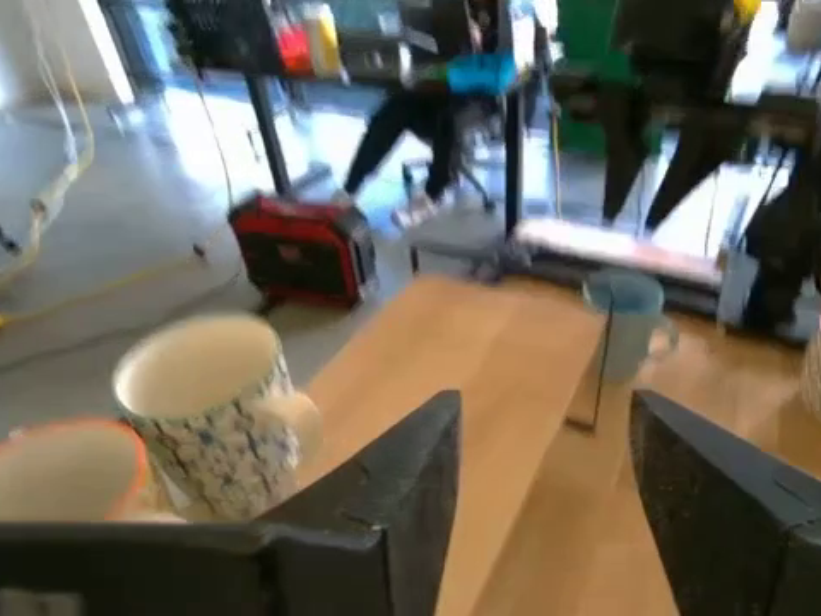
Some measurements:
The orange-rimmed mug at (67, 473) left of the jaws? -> Yep
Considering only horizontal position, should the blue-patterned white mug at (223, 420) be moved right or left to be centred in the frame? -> Right
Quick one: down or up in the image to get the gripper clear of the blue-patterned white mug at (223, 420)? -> Up
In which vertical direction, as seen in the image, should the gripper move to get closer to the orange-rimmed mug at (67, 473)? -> Down
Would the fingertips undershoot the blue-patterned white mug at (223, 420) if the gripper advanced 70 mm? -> Yep
